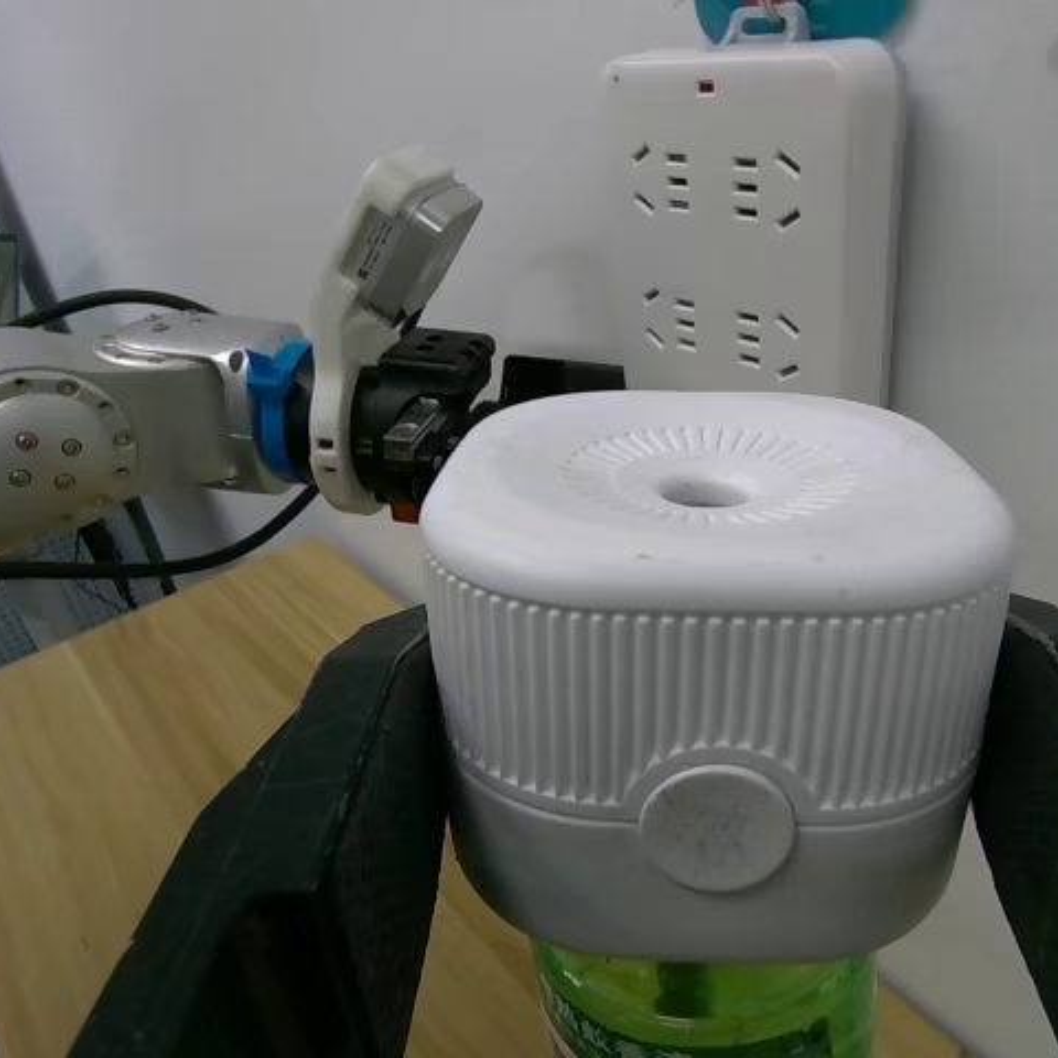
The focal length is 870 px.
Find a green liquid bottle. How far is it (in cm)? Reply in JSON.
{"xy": [611, 1008], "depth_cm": 8.4}
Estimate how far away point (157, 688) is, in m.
0.553
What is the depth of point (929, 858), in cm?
7.8
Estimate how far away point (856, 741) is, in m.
0.070
